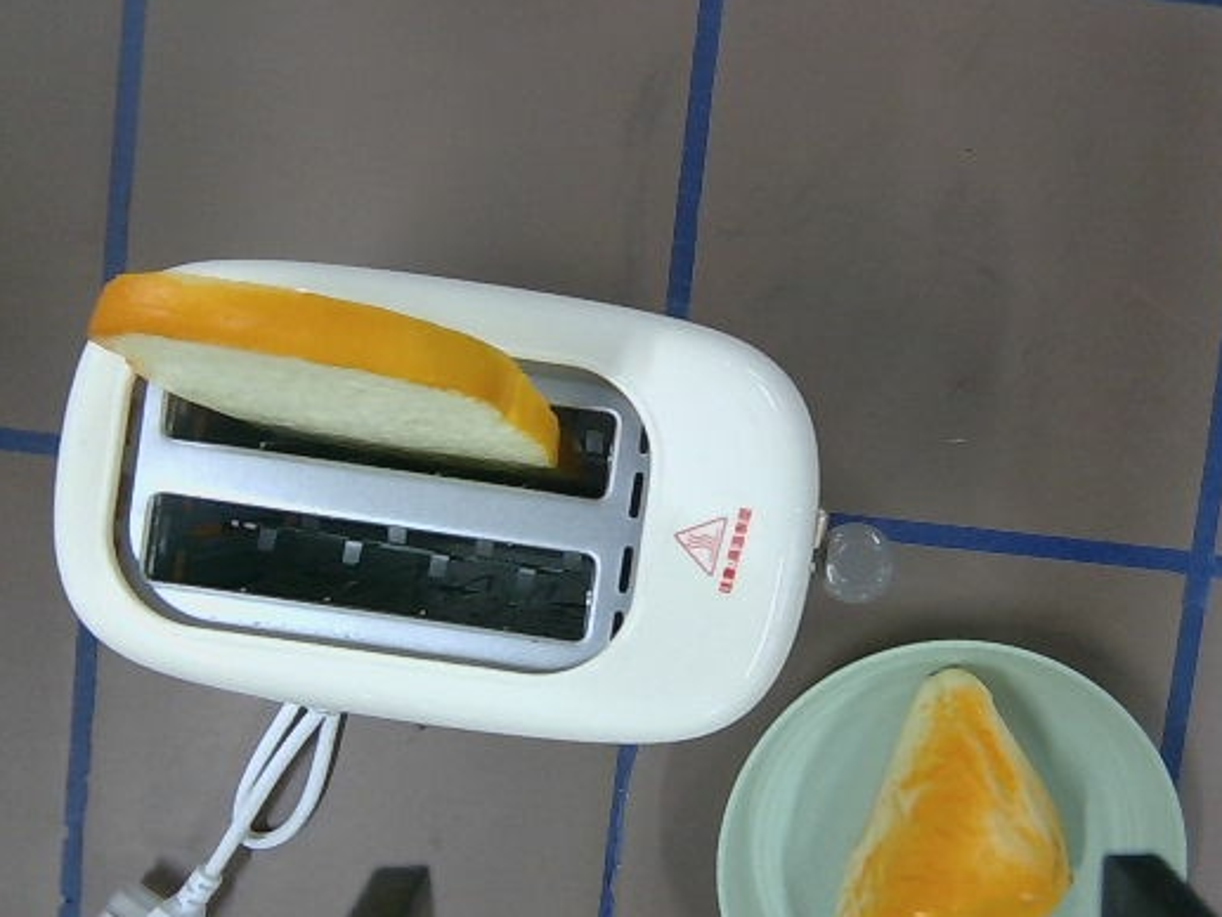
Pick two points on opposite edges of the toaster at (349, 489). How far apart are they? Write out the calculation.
Physical span ~ 22.0 cm
Edge pixels: (59, 450), (813, 552)
Apparent span = sqrt((813 - 59)**2 + (552 - 450)**2) = 761 px
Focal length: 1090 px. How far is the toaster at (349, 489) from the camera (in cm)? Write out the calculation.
Depth = focal length * physical span / apparent span = 1090 * 22.0 / 761 = 31.5 cm
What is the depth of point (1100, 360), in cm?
47.3
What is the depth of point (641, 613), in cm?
31.4
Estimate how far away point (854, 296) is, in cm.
47.2
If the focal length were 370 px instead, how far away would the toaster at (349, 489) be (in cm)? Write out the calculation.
Depth = focal length * physical span / apparent span = 370 * 22.0 / 761 = 10.7 cm
